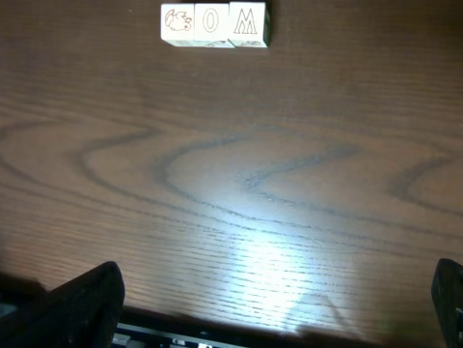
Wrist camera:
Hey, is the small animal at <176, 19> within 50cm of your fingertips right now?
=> Yes
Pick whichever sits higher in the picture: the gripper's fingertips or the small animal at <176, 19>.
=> The small animal at <176, 19>
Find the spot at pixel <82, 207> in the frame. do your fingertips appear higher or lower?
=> Lower
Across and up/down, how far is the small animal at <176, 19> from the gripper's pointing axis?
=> Left 8.3cm; up 7.9cm
